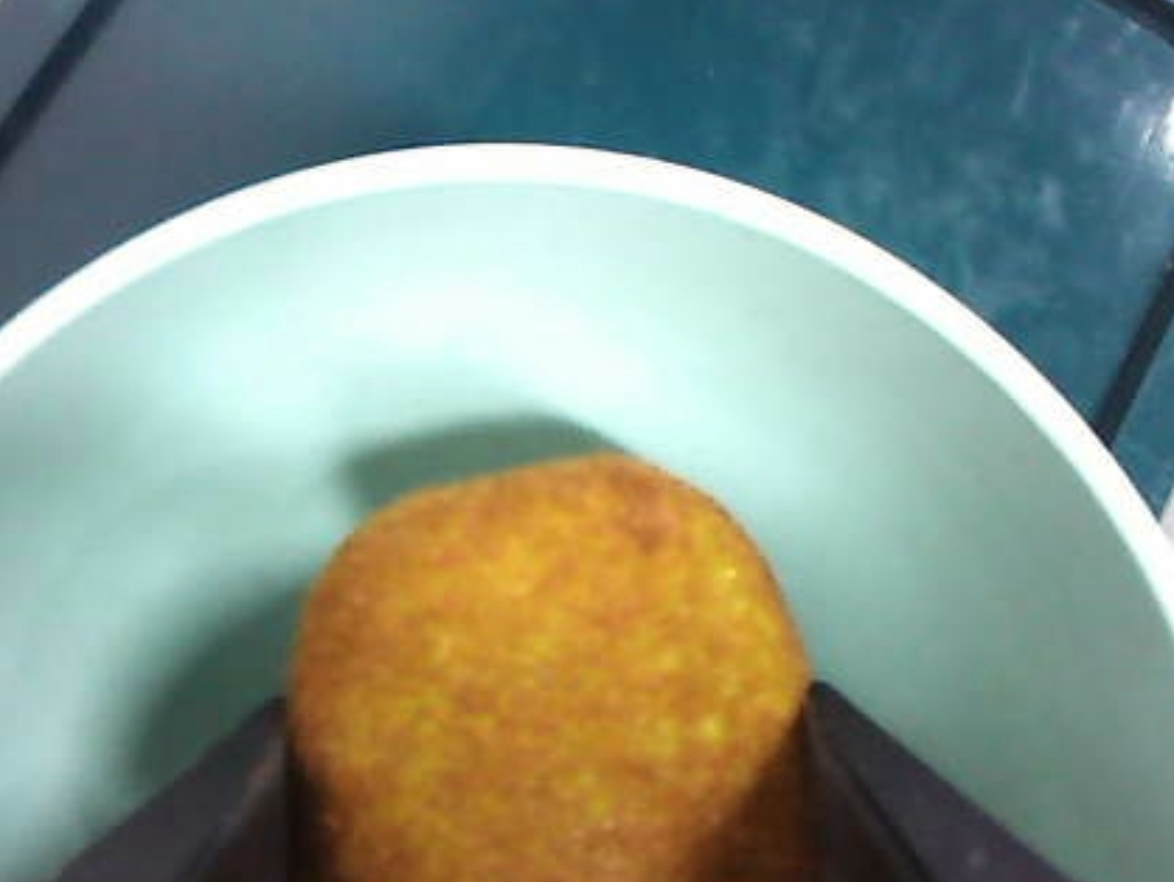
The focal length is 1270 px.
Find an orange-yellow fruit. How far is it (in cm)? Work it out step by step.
Pixel: (549, 762)
Edges: (296, 773), (804, 773)
Size in pixels = 804 - 296 = 508 px
Physical size ≈ 4.3 cm
Distance = focal length * physical size / size in pixels = 1270 * 4.3 / 508 = 10.8 cm
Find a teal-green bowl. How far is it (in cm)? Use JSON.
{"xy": [60, 563], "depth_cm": 12.5}
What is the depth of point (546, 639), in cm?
10.6
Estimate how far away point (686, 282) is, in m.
0.124
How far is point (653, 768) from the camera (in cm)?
10.3
